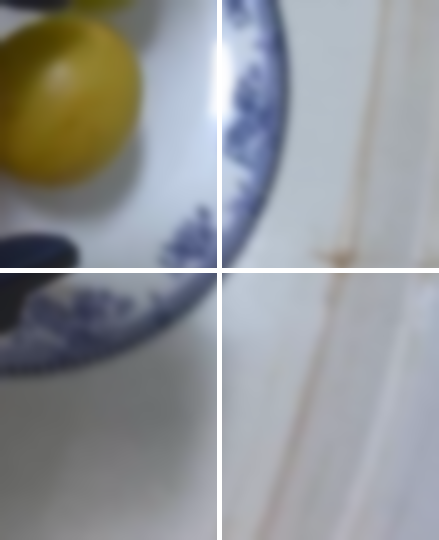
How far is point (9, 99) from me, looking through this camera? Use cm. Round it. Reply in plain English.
Looks like 13 centimeters.

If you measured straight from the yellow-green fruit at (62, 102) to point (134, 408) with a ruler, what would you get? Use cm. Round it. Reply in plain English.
About 12 centimeters apart.

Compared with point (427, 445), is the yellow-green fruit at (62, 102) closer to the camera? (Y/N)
Y

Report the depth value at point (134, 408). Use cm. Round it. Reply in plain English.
About 20 centimeters from the camera.

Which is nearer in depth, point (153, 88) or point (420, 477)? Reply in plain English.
Point (153, 88).

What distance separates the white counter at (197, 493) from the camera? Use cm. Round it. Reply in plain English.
The depth is 23 centimeters.

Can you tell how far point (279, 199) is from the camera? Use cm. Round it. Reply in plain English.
Maybe 24 centimeters.

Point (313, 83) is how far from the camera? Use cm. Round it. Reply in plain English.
25 centimeters or so.

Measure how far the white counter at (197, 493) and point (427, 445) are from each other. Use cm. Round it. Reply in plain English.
approx 11 centimeters

